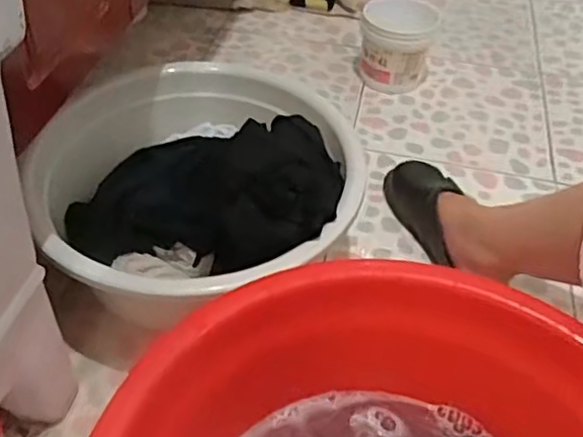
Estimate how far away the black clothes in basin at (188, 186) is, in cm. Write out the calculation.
Opposite edges: (66, 240), (341, 166)
Physical span ≈ 33.8 cm
Span in the image = √((341 − 66)² + (240 − 166)²) = 285 px
Focal length ≈ 630 px
Distance = focal length × physical span / span in the image = 630 × 33.8 / 285 = 74.7 cm
